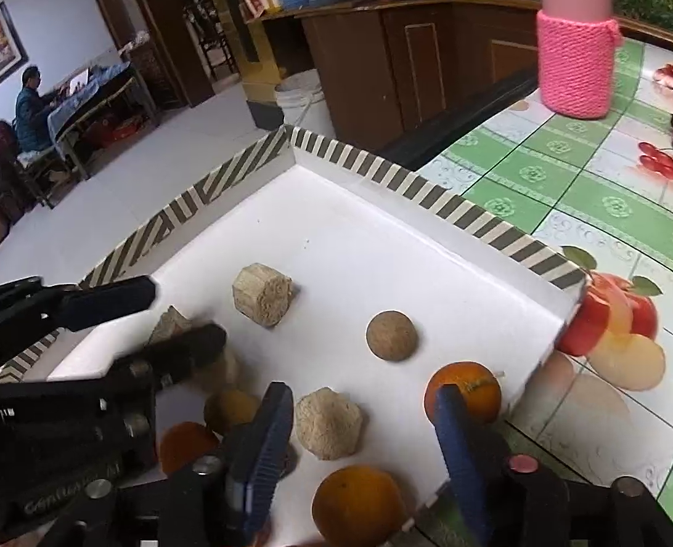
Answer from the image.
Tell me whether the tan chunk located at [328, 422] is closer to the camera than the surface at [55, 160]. Yes
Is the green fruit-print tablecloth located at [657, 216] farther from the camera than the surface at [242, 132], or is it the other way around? The surface at [242, 132] is farther.
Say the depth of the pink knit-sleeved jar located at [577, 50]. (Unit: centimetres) Depth: 23.6 cm.
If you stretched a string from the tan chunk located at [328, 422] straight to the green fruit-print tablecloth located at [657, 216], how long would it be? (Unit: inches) About 9.8 in apart.
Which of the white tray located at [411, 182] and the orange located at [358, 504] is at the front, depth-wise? The orange is the nearer one.
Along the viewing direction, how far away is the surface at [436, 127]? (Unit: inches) That's 11.9 in.
